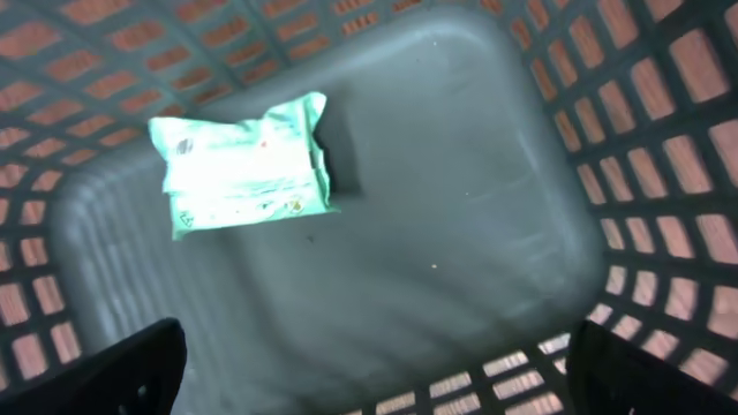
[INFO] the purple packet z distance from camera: no purple packet in this image
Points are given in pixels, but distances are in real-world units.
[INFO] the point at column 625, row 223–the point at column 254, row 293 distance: 256 mm
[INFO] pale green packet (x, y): column 245, row 164
